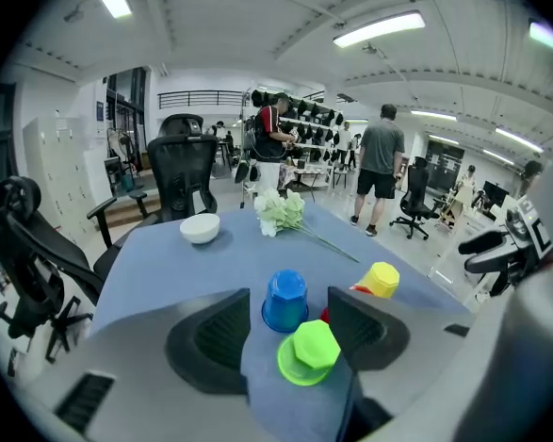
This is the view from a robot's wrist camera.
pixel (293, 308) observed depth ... 15.6 centimeters.
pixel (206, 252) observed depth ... 31.8 centimeters.
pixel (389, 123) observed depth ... 111.6 centimeters.
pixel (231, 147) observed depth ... 417.9 centimeters.
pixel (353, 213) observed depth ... 221.9 centimeters.
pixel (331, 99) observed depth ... 270.1 centimeters.
